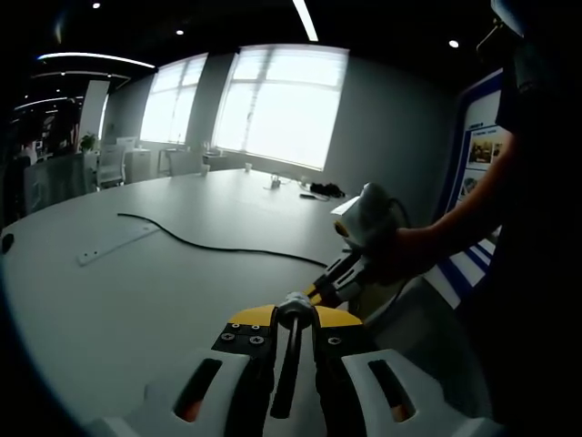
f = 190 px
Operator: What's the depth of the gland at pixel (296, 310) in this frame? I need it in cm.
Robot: 10.8 centimeters
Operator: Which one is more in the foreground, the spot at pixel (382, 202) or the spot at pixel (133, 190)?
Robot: The spot at pixel (382, 202)
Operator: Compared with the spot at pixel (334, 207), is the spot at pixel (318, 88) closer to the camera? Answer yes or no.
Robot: No
